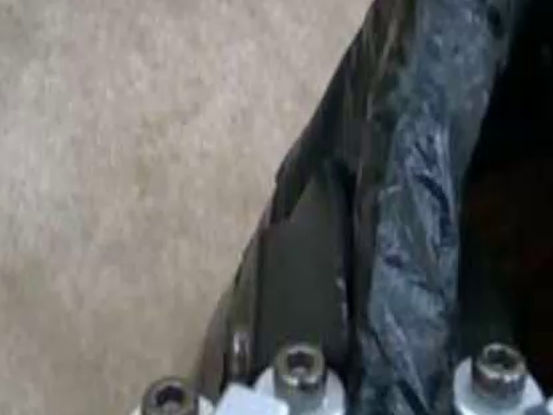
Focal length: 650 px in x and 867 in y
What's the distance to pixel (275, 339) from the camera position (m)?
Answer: 0.101 meters
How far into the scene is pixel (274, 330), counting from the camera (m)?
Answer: 0.103 meters
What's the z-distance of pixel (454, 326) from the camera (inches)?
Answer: 3.8 inches
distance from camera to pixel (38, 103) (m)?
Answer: 0.542 meters
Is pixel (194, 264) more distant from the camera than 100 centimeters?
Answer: no
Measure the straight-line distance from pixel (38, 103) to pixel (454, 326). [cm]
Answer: 50.5 centimeters
